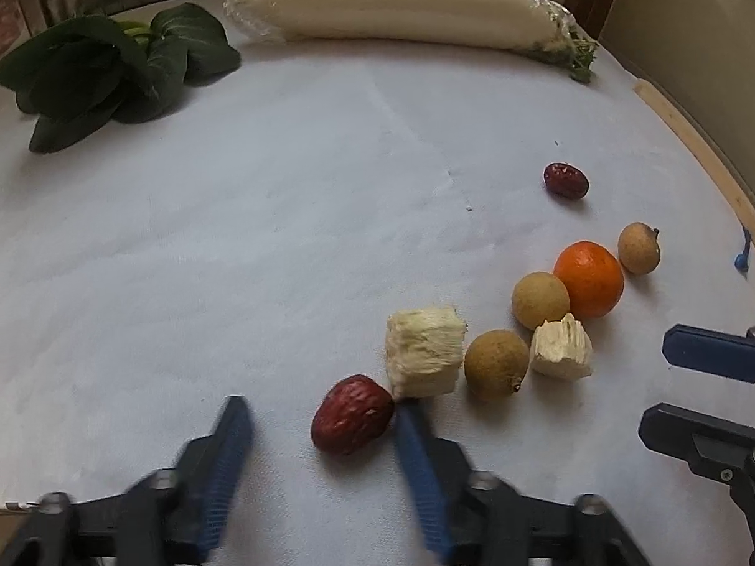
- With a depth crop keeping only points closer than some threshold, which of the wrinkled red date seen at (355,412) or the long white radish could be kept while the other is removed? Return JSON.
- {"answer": "the wrinkled red date"}
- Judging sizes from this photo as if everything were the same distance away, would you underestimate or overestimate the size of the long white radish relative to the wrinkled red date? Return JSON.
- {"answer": "underestimate"}
